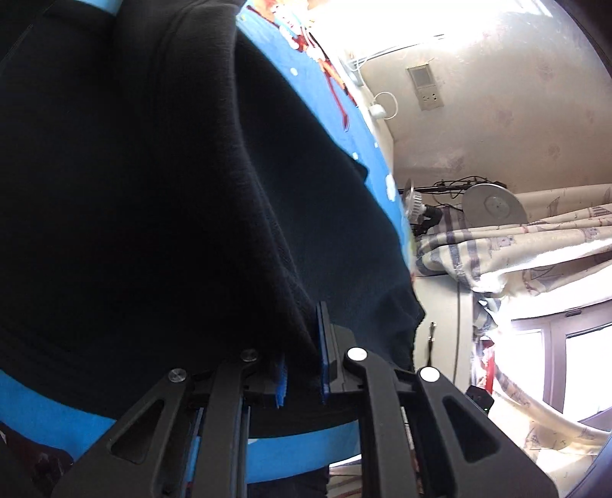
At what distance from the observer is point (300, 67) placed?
0.655 feet

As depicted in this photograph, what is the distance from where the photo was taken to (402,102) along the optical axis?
0.630 meters

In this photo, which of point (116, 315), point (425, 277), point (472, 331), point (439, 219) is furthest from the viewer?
point (439, 219)

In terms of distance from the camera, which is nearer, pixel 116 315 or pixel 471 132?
pixel 116 315

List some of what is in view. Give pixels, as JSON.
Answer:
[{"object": "black pants", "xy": [152, 191]}, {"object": "striped curtain", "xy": [517, 249]}]

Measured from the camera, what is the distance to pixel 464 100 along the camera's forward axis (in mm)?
527

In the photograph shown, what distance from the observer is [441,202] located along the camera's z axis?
0.774m

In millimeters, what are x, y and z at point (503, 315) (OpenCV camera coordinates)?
(506, 158, 428)

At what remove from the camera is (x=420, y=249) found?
59.6cm

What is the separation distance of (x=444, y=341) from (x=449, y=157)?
26.63 inches

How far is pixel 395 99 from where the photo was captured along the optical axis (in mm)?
631

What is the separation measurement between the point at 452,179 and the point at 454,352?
2.278 ft

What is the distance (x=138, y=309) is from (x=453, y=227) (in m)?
0.830

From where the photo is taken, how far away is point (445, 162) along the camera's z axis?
74.6 centimetres

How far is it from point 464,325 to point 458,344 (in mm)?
47

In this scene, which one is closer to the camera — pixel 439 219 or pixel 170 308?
pixel 170 308

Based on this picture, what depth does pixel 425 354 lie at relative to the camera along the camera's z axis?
431 mm

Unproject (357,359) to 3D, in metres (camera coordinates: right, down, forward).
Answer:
(0.017, 0.034, 0.069)
